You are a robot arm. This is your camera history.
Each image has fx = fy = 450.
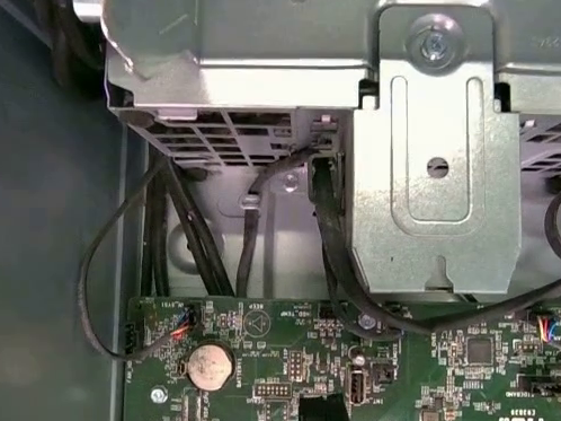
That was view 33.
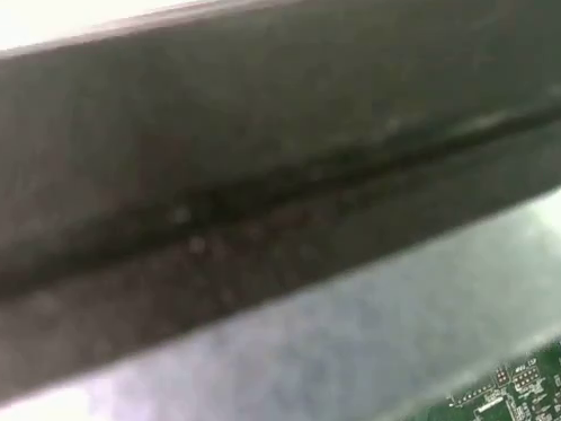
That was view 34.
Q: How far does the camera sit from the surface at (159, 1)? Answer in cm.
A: Somewhere near 20.4 cm.
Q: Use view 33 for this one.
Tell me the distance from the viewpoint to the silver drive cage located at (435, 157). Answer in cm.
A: Depth: 12.7 cm.
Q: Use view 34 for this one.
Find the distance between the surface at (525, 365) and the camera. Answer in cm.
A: Depth: 18.1 cm.
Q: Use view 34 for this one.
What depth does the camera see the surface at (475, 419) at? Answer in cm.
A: The camera is 17.2 cm from the surface at (475, 419).
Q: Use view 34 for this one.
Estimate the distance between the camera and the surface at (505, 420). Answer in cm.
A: Roughly 17.4 cm.
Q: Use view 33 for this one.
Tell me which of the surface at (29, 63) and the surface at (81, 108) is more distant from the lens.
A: The surface at (81, 108).
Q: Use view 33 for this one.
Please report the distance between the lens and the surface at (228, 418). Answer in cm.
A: 20.0 cm, roughly.
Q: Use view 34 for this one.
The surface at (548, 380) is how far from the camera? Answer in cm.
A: I'd say 18.2 cm.
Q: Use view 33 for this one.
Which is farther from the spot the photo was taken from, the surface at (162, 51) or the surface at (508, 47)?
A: The surface at (508, 47), I'd say.
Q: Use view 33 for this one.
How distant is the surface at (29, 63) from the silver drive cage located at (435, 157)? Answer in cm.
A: Straight line: 12.5 cm.
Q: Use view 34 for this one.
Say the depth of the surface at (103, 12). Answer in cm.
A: It's 19.7 cm away.
